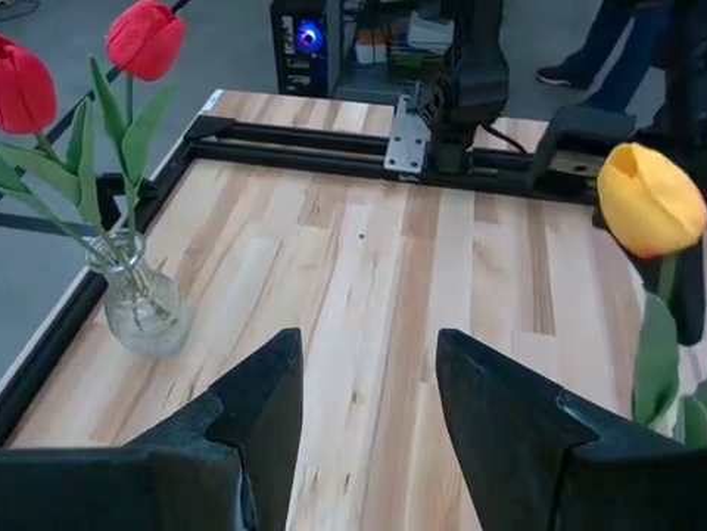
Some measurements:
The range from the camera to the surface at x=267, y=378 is 0.078 m.
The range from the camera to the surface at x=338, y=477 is 0.400 m.
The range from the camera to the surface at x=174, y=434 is 0.059 m.
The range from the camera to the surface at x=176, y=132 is 2.220 m.
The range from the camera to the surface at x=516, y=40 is 2.877 m.
